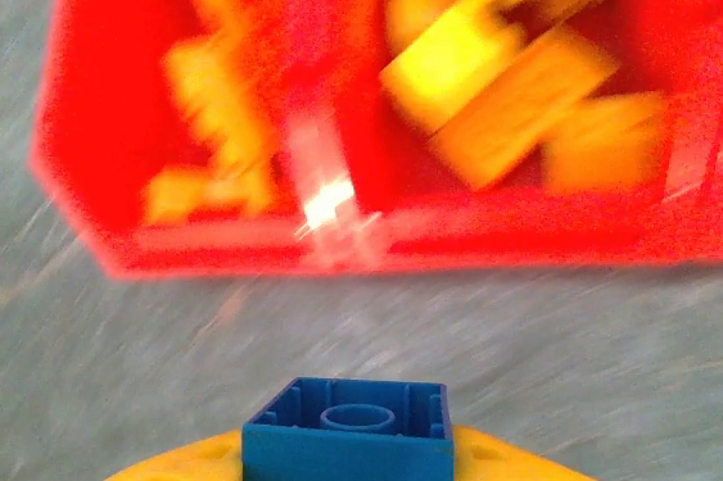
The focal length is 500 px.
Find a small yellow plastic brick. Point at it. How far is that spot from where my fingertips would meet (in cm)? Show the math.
Where the fingertips would meet: at (357, 454), depth ~ 9.3 cm
Small yellow plastic brick: at (560, 68), depth ~ 19.7 cm
Forward = object depth - fingertip depth = 19.7 - 9.3 = 10.4 cm
Right of the fingertips ~ 8.1 cm
Down from the fingertips ~ -11.4 cm
Total distance = sqrt(forward**2 + right**2 + down**2) = sqrt(10.4**2 + 8.1**2 + (-11.4)**2) = 17.4 cm
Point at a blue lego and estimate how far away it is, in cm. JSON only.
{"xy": [348, 457], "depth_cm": 6.9}
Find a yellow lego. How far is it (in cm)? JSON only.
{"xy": [605, 148], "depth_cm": 17.5}
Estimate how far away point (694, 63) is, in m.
0.13
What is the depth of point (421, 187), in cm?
21.9
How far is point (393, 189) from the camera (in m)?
0.22
